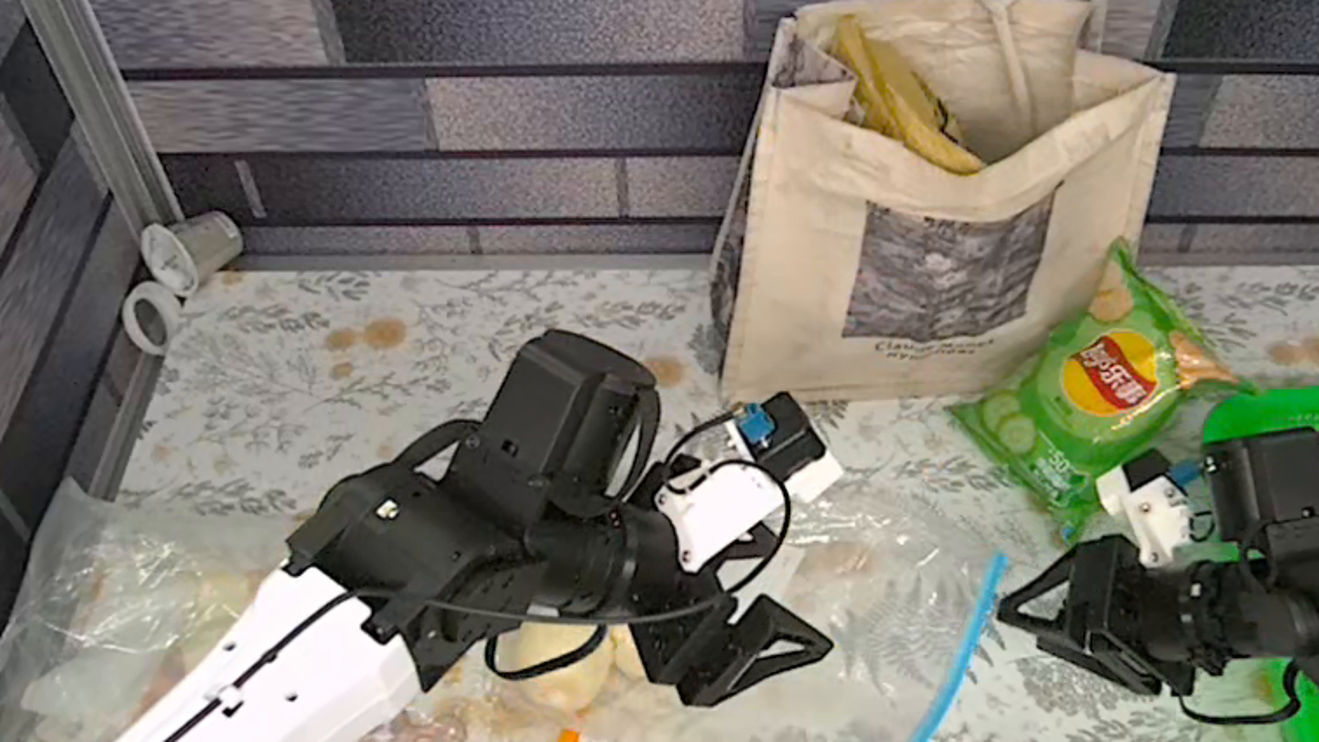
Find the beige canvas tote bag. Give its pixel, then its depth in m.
(854, 271), 1.010 m
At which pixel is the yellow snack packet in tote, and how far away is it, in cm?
(895, 98), 96.7 cm
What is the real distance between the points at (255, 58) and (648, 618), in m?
0.713
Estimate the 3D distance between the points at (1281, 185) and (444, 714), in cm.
90.5
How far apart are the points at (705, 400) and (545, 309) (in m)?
0.187
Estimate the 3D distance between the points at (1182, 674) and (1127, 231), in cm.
39.8
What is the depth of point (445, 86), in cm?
112.1
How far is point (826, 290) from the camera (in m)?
1.028
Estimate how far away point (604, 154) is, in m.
1.174
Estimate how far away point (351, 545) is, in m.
0.508
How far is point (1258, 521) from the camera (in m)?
0.700
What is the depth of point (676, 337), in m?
1.183
